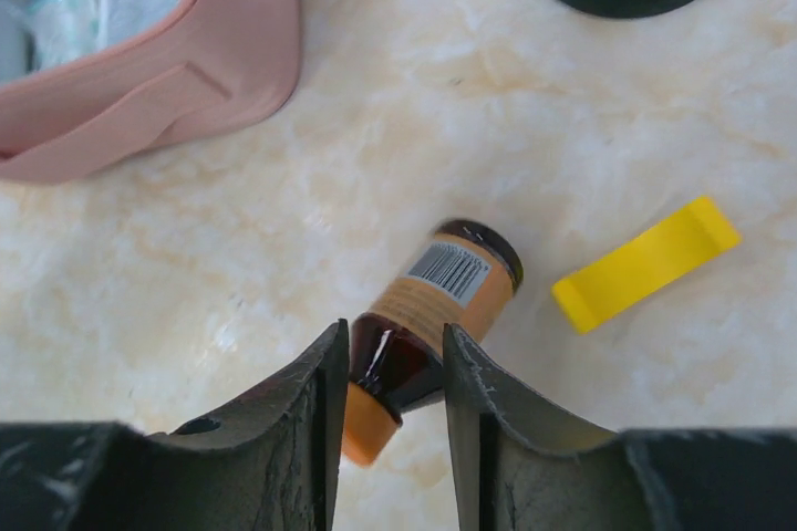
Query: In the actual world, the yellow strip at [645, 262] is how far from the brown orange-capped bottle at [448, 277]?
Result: 9.2 cm
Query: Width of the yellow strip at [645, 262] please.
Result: 2.4 cm
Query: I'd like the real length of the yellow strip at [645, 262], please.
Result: 7.7 cm
